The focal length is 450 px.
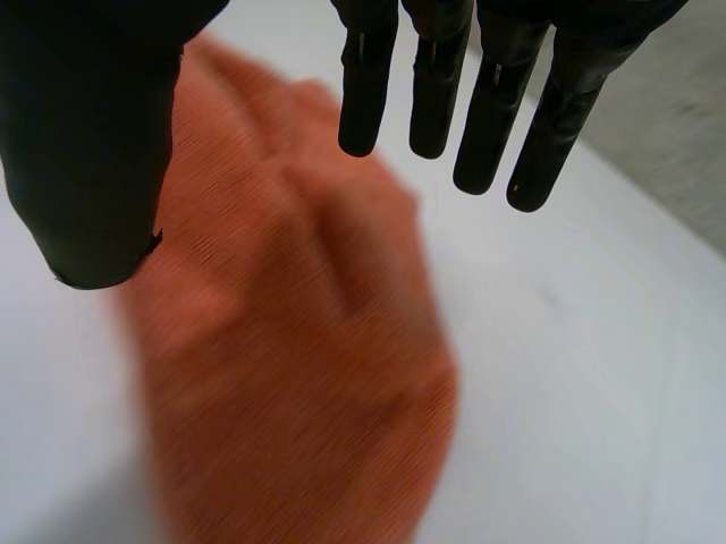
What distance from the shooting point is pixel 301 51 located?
43.0cm

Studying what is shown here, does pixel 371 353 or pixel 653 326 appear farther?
pixel 653 326

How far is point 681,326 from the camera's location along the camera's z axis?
0.414 m

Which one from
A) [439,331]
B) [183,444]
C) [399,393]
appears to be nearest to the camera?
[183,444]

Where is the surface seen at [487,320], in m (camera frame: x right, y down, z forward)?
(0.086, 0.035, 0.300)

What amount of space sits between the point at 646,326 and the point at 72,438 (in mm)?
418

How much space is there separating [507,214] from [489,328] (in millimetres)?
145

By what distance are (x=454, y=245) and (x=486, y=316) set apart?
6.2 cm

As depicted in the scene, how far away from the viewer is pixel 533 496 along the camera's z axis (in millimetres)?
230

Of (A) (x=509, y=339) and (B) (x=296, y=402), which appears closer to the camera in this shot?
(B) (x=296, y=402)

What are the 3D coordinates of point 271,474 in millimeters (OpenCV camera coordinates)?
(-37, 88, 190)

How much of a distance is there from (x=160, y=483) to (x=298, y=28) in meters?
0.439

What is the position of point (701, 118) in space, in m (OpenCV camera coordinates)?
(0.423, -0.185, 0.547)

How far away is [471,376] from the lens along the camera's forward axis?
0.263 meters

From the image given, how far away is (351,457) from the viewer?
0.204 m

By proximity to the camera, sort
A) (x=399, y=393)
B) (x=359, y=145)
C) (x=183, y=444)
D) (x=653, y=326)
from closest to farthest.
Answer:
(x=359, y=145), (x=183, y=444), (x=399, y=393), (x=653, y=326)

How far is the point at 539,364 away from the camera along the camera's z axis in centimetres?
29.5

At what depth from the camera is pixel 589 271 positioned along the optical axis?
40.3 cm

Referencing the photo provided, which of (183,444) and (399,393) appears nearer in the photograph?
(183,444)

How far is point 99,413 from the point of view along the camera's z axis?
18.3cm

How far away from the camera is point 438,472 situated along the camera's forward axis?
0.216 m

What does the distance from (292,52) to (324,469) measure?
37.3 cm

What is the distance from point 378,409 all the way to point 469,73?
1.743ft
